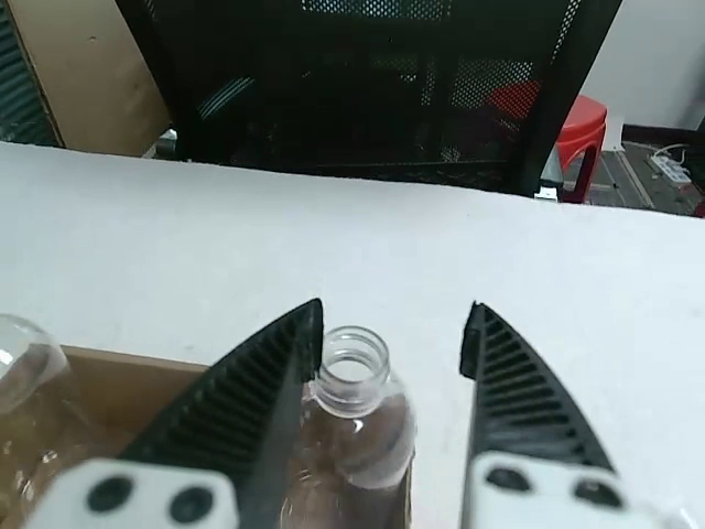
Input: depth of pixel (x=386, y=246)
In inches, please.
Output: approximately 14.5 inches
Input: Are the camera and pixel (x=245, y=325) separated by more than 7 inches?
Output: yes
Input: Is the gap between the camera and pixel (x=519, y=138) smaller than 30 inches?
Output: yes
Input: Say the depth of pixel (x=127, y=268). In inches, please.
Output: approximately 13.2 inches
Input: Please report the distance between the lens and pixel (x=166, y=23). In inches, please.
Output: approximately 19.7 inches
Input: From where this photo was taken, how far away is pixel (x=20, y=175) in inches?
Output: approximately 16.7 inches
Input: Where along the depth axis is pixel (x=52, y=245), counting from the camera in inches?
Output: approximately 13.8 inches
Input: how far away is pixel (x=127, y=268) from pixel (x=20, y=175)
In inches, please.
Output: approximately 7.0 inches
